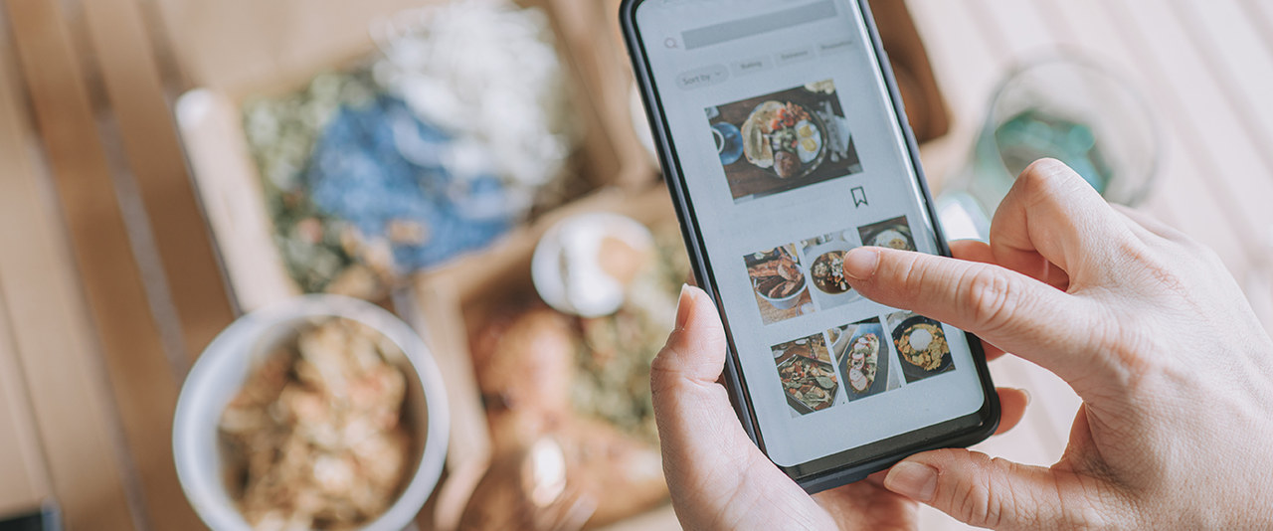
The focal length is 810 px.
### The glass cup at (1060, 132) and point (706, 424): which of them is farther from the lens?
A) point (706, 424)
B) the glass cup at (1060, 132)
B

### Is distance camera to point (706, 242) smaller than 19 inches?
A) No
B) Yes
B

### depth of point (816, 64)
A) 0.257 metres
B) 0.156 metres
A

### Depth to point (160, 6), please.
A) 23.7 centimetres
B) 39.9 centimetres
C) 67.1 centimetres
B

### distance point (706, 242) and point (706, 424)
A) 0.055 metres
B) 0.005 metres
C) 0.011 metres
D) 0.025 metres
A

